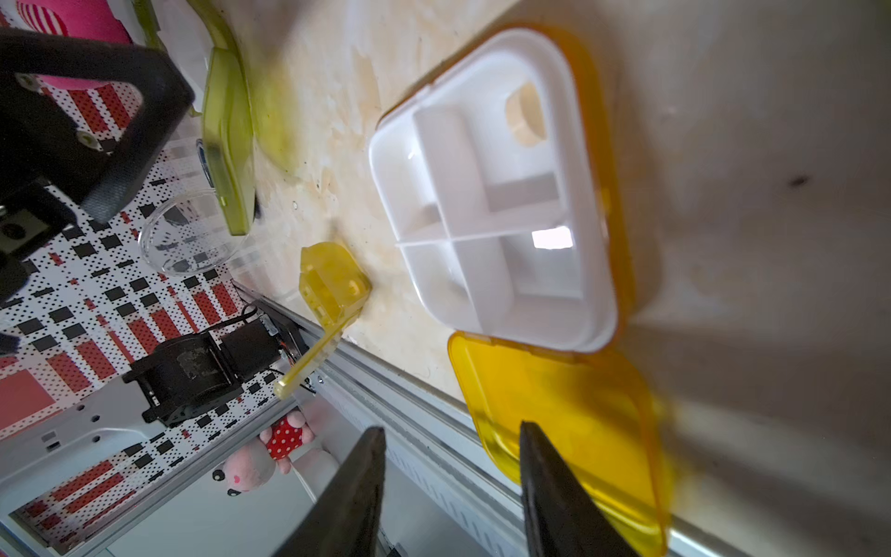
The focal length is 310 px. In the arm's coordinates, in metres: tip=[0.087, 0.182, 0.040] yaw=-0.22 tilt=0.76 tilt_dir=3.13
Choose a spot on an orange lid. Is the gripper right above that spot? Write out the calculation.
Orange lid: at (568, 420)
Going straight down, the gripper lands at: (513, 378)
Error right in the image ~ 0.021 m
Error up in the image ~ -0.003 m
Image right, in the arm's axes = (cos(yaw), sin(yaw)) = (cos(-0.22), sin(-0.22)) = (0.976, -0.218)
Image up, in the arm's axes = (-sin(yaw), cos(yaw)) = (0.218, 0.976)
Move = error right * image right + error up * image up = 0.021 * (0.976, -0.218) + (-0.003) * (0.218, 0.976) = (0.020, -0.008) m
New position = tip + move = (0.087, 0.182) + (0.020, -0.008) = (0.107, 0.174) m
Distance to move = sqrt(0.020**2 + (-0.008)**2) = 0.022 m
Lined up (within 0.02 m)? 0.022 >= 0.02, so no
